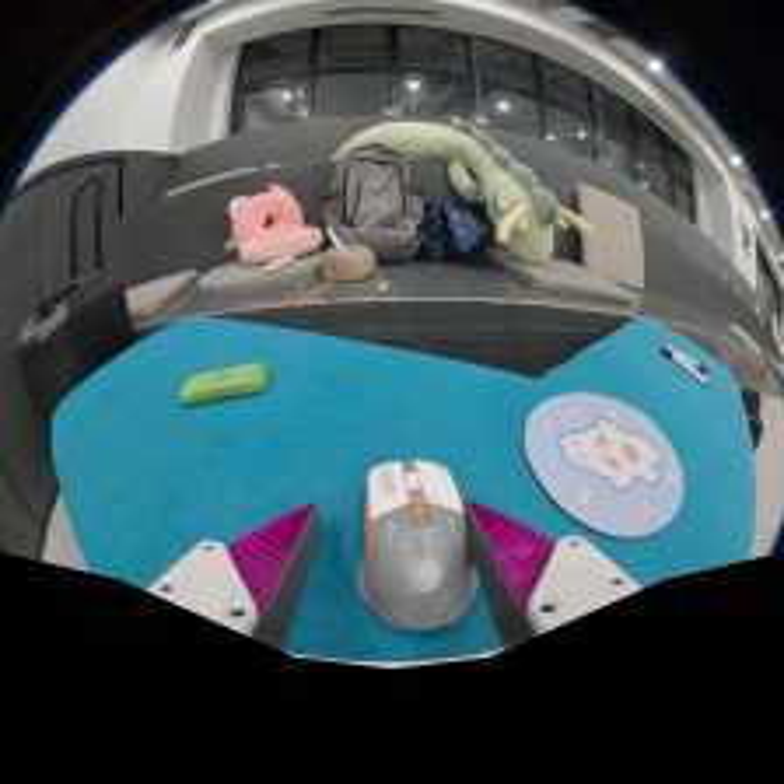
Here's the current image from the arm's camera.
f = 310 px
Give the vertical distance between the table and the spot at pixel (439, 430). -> 0 cm
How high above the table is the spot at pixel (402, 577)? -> 5 cm
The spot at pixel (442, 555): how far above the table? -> 6 cm
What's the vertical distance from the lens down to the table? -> 19 cm
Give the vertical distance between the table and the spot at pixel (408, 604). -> 4 cm
